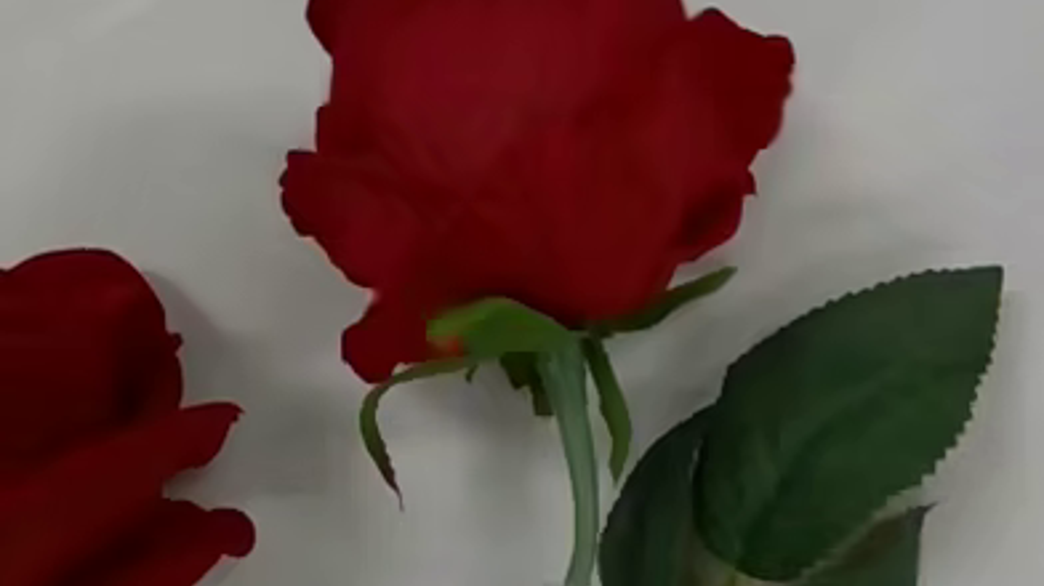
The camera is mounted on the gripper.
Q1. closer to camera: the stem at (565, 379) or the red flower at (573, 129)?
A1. Closer: the red flower

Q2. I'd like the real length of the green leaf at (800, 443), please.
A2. Maybe 7.1 cm.

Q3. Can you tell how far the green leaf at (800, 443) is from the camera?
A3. The green leaf at (800, 443) sits about 18.8 cm away.

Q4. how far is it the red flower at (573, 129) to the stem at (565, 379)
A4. Somewhere around 4.7 cm.

